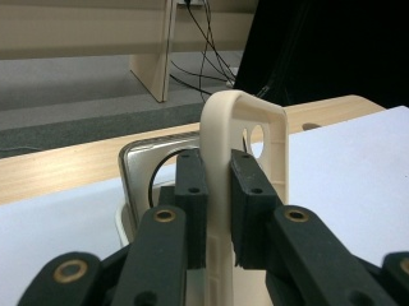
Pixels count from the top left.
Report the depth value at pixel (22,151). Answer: It's about 1.251 meters away.
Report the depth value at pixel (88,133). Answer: It's about 1.435 meters away.
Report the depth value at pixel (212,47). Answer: It's about 1.677 meters away.
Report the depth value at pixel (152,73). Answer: It's about 1.782 meters away.
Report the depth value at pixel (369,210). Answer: It's about 0.324 meters away.
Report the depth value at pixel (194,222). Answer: It's about 0.079 meters away.
